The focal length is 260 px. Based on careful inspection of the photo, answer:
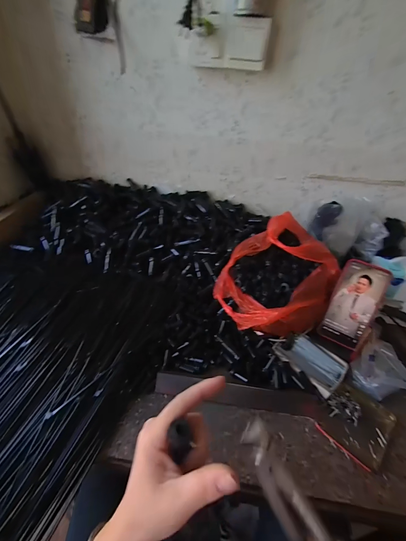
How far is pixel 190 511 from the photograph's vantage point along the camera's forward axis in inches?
7.08

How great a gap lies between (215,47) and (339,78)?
0.950ft

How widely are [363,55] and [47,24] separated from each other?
727mm

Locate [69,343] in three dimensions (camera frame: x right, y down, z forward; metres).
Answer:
(-0.248, 0.136, 0.484)

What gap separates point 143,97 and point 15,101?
1.084ft

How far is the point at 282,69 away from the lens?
604 millimetres

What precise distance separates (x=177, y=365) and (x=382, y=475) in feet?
1.198

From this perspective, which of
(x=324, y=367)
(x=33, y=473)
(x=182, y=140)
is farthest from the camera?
(x=182, y=140)

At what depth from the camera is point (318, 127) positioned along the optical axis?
0.662m

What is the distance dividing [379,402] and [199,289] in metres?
0.408

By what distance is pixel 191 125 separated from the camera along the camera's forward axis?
0.705 meters

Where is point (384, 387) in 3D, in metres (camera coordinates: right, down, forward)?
(0.338, 0.218, 0.487)

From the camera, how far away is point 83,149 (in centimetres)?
79.7

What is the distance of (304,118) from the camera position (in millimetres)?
659

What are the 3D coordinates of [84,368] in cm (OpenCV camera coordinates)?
(-20.6, 17.1, 45.6)

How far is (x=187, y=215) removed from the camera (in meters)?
0.742

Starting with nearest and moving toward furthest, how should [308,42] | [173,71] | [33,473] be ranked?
1. [33,473]
2. [308,42]
3. [173,71]

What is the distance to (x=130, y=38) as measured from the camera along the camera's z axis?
0.599 meters

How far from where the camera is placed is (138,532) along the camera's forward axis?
0.197m

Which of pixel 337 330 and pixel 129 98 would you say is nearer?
pixel 337 330

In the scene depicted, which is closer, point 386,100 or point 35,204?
point 386,100

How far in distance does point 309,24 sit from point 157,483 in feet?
2.641

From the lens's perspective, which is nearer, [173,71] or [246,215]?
[173,71]
